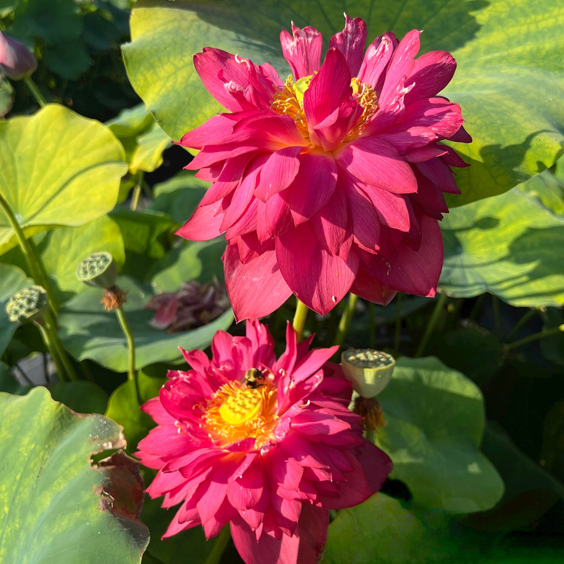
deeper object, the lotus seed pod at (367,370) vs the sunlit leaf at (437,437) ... The sunlit leaf.
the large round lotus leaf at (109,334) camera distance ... 80.6cm.
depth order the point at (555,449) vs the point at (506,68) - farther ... The point at (555,449).
